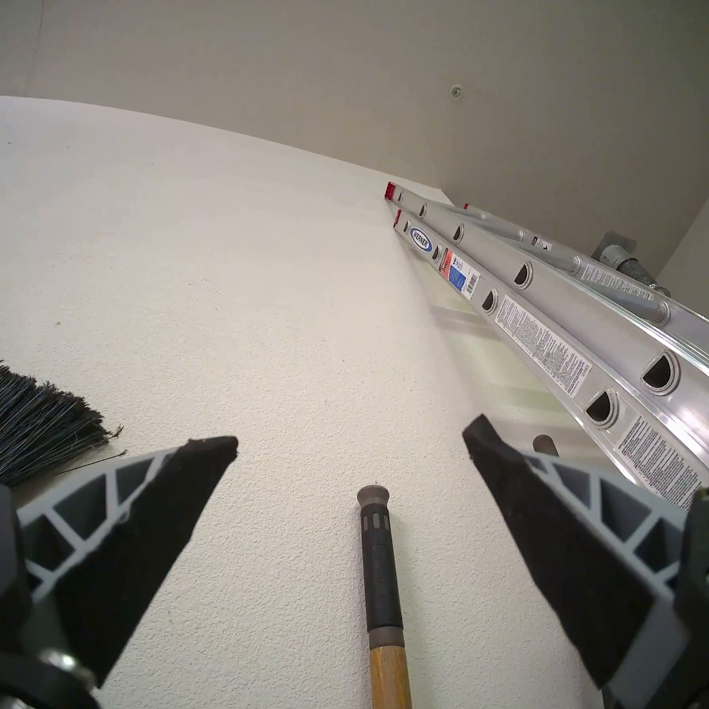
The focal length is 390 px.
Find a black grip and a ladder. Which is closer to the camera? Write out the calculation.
Black grip: at (375, 527), depth ≈ 43.1 cm
Ladder: at (686, 409), depth ≈ 32.9 cm
Depths: 32.9 < 43.1
Closer to the camera: ladder
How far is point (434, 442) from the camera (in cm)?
61.5
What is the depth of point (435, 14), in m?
1.548
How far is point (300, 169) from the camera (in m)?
1.635
